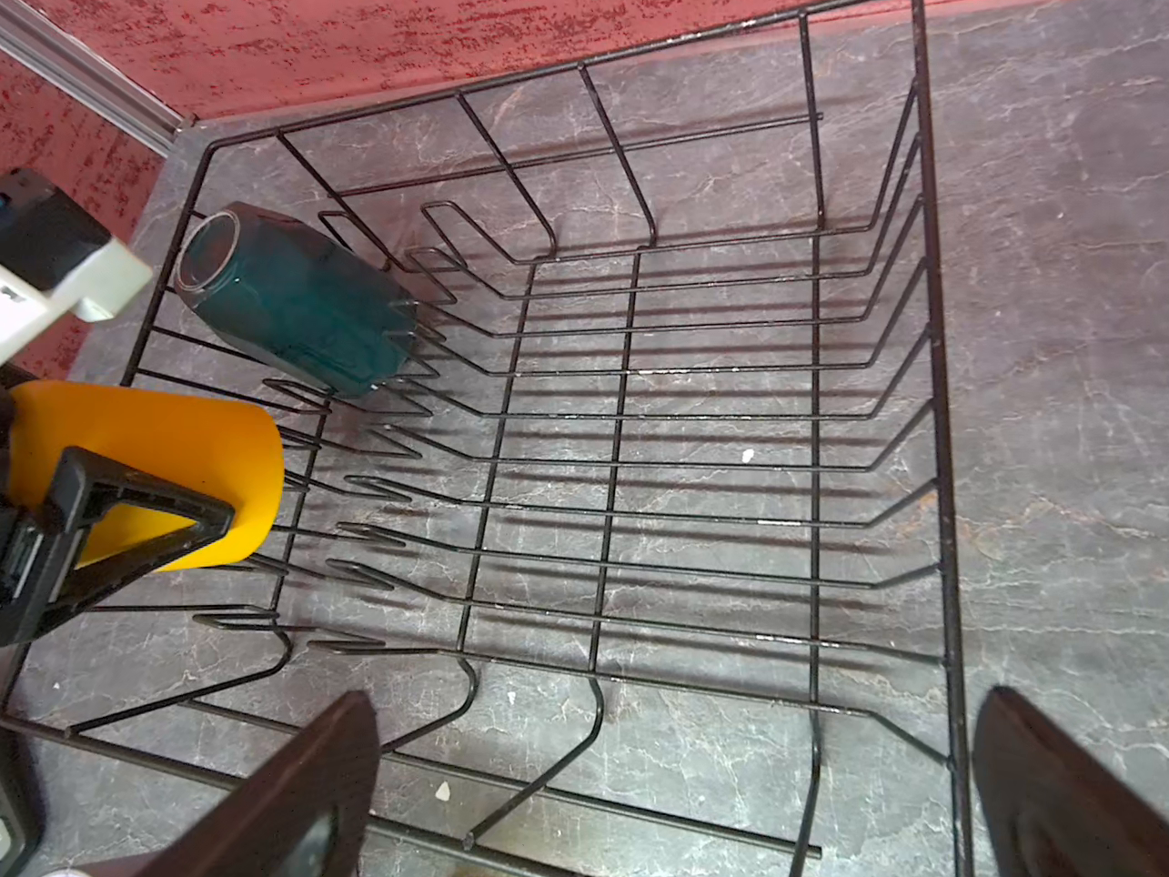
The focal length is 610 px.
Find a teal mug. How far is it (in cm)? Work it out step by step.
Pixel: (295, 311)
Opposite edges: (259, 361), (333, 241)
Apparent span = √((333 - 259)² + (361 - 241)²) = 141 px
Physical span ≈ 7.6 cm
Distance = focal length × physical span / apparent span = 610 × 7.6 / 141 = 32.9 cm
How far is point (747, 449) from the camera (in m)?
0.345
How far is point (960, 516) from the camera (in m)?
0.301
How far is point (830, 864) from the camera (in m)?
0.272
